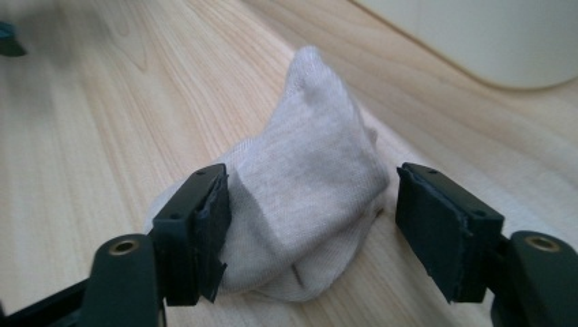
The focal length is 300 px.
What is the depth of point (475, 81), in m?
0.12
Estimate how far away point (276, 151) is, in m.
0.09
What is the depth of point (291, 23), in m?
0.17
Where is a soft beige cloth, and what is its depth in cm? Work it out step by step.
Location: (307, 180)
Opposite edges: (221, 293), (358, 111)
Size in pixels = √((358 − 221)² + (293 − 111)²) = 228 px
Real size ≈ 6.5 cm
Distance from the camera = focal length × real size ÷ size in pixels = 300 × 6.5 ÷ 228 = 8.6 cm
